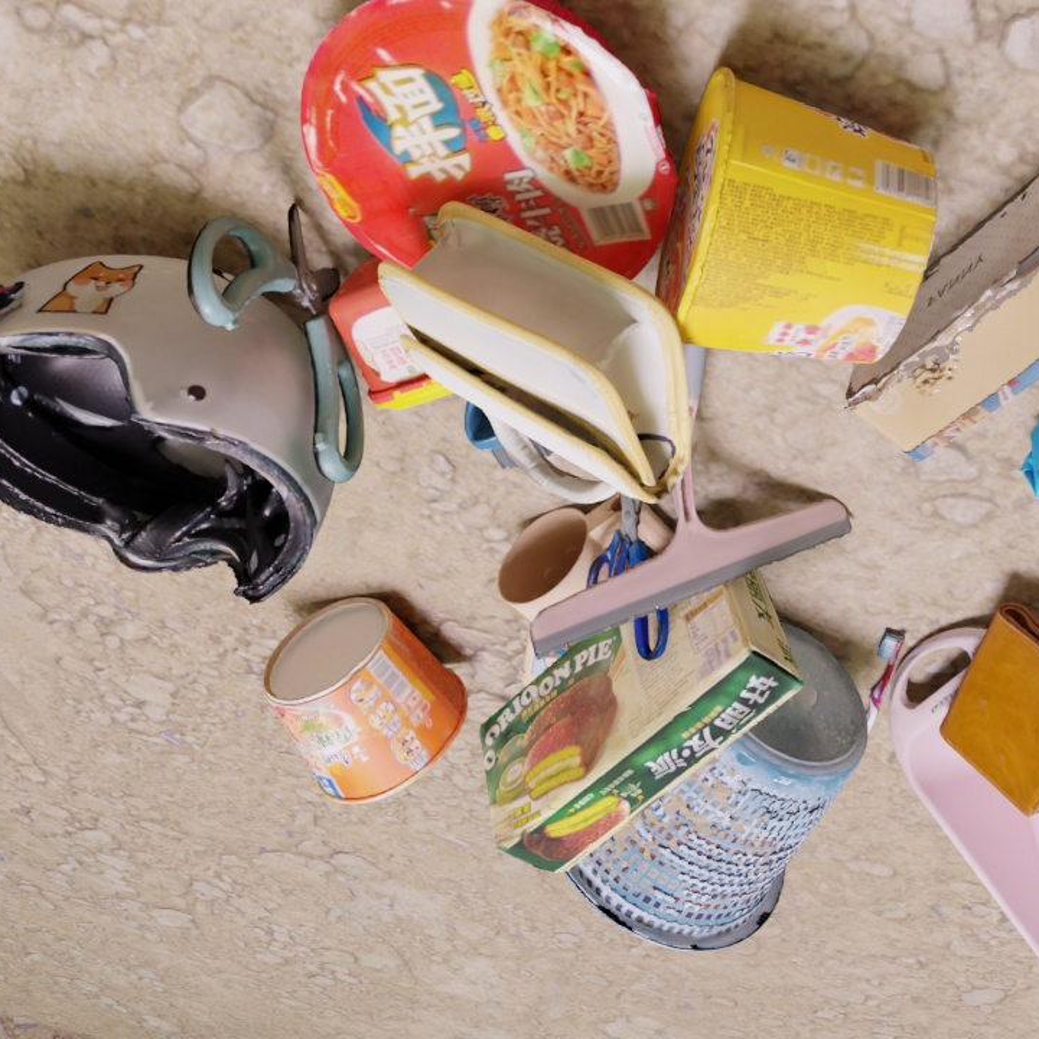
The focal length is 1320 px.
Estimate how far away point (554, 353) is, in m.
0.655
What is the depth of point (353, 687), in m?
1.051
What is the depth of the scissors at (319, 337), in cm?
75.0
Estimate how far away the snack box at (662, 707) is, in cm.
90.6
